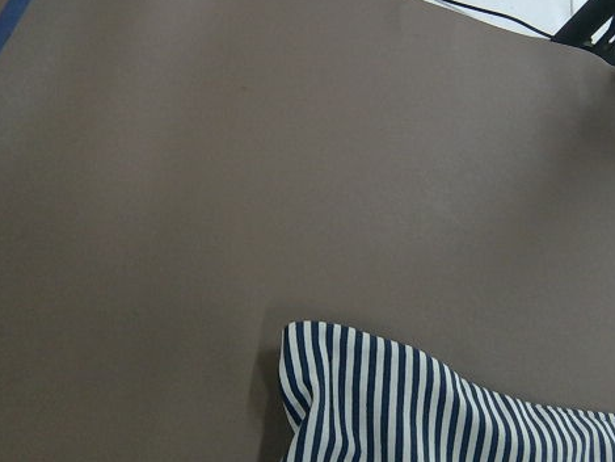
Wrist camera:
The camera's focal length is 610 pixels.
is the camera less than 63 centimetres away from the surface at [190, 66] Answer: Yes.
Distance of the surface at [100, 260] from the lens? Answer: It's 25.0 centimetres away.
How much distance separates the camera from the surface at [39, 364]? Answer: Maybe 23.3 centimetres.
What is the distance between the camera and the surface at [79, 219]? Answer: I'd say 25.2 centimetres.
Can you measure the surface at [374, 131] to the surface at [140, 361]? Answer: ~15.4 centimetres
